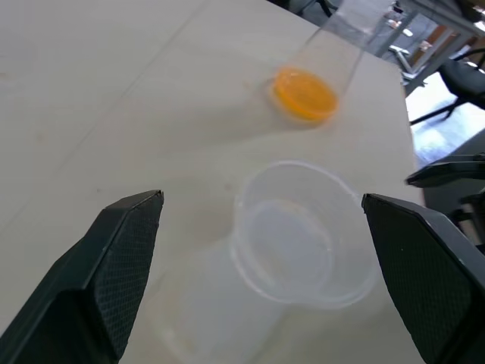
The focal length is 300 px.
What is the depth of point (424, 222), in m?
0.071
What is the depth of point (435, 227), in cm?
6.9
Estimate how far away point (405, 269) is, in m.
0.077
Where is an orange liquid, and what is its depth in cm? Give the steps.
Position in the image: (314, 106)
Edge pixels: (276, 76), (332, 114)
Span in the image = sqrt((332 - 276)**2 + (114 - 76)**2) = 68 px
Physical span ~ 9.1 cm
Depth = focal length * physical span / span in the image = 300 * 9.1 / 68 = 40.1 cm
